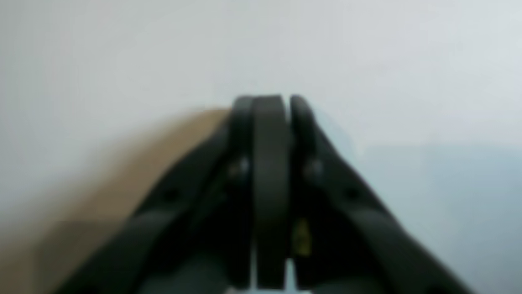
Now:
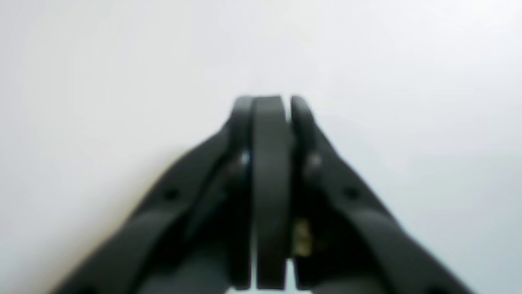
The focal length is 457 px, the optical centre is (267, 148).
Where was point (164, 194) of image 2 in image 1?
on the gripper
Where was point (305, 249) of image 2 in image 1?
on the gripper
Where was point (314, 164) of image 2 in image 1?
on the gripper
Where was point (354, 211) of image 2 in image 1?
on the gripper
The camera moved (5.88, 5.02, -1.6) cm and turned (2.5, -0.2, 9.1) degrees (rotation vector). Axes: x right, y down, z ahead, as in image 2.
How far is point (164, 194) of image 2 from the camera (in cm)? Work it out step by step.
Match in image 1: it moves with the camera, so can't triangulate
Estimated depth ≈ 8.9 cm
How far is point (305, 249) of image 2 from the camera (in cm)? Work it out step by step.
Match in image 1: it moves with the camera, so can't triangulate
Estimated depth ≈ 9.9 cm
